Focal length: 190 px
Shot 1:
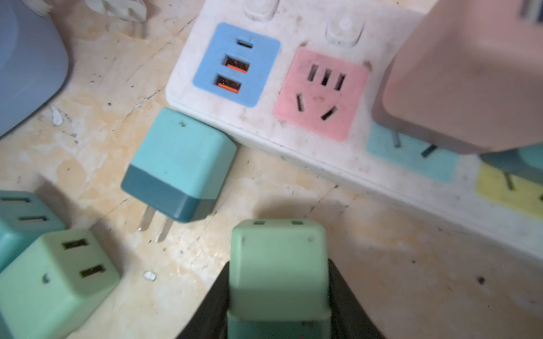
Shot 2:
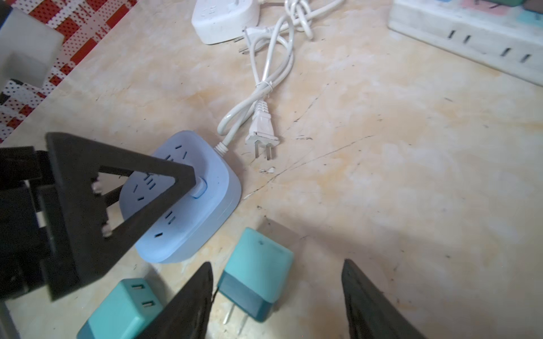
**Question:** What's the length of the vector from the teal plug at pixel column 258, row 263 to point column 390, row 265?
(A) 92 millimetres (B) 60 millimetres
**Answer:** (A)

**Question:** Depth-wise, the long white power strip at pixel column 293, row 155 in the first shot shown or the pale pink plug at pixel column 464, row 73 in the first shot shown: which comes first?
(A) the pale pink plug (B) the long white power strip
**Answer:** (A)

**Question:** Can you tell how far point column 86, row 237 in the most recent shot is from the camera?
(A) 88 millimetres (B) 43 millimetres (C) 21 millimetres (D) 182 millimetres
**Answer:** (A)

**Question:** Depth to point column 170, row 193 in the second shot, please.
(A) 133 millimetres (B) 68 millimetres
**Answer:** (A)

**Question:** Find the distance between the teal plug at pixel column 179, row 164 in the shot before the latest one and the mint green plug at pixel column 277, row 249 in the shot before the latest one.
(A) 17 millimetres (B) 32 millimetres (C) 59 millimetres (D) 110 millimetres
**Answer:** (C)

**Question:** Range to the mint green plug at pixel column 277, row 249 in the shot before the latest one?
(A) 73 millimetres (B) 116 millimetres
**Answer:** (A)

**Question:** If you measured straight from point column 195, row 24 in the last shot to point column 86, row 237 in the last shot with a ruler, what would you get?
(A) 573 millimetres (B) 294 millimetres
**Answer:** (B)

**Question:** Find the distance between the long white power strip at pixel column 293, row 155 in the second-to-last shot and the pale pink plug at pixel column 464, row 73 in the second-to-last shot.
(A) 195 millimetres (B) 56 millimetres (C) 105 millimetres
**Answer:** (B)

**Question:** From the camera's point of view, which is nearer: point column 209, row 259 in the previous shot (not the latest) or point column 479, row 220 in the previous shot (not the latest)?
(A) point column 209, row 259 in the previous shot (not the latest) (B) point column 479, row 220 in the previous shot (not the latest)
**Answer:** (B)

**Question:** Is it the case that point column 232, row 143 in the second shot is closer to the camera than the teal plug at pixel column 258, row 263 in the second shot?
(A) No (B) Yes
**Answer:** (A)

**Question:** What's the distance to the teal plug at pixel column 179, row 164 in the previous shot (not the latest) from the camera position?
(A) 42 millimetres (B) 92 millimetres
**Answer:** (B)

